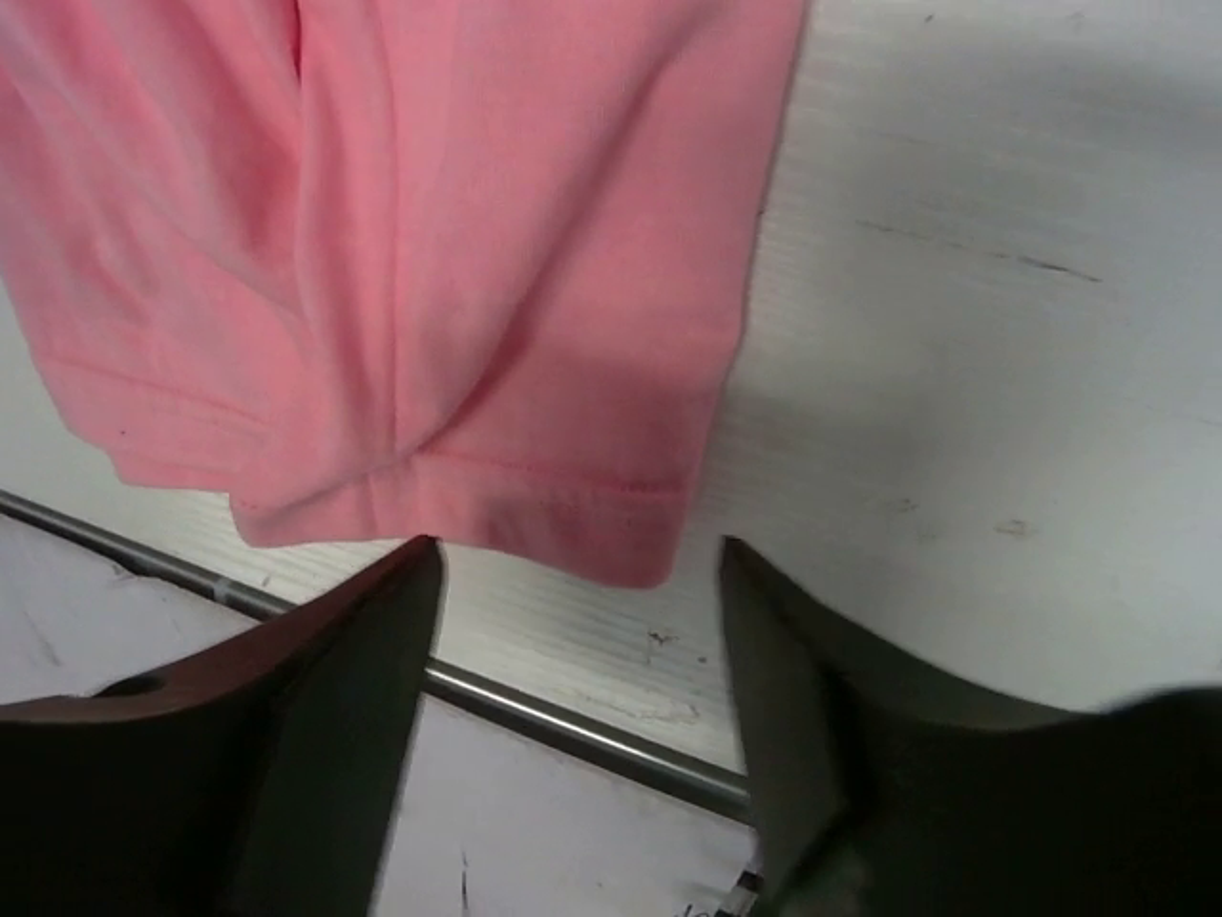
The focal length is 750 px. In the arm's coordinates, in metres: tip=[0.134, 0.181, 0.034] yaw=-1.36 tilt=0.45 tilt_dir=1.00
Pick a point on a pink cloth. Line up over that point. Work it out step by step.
Pink cloth: at (371, 268)
Where the gripper would land: (603, 514)
Gap right in the image ≈ -0.045 m
Gap up in the image ≈ 0.051 m
Image right, in the arm's axes = (cos(yaw), sin(yaw)) = (cos(-1.36), sin(-1.36)) = (0.209, -0.978)
Image up, in the arm's axes = (-sin(yaw), cos(yaw)) = (0.978, 0.209)
Move = gap right × image right + gap up × image up = -0.045 × (0.209, -0.978) + 0.051 × (0.978, 0.209) = (0.040, 0.055) m
Target = tip + move = (0.134, 0.181) + (0.040, 0.055) = (0.174, 0.236) m
Length of the move = √(0.040² + 0.055²) = 0.068 m
Lined up before moving (within 0.02 m)? 0.068 ≥ 0.02, so no
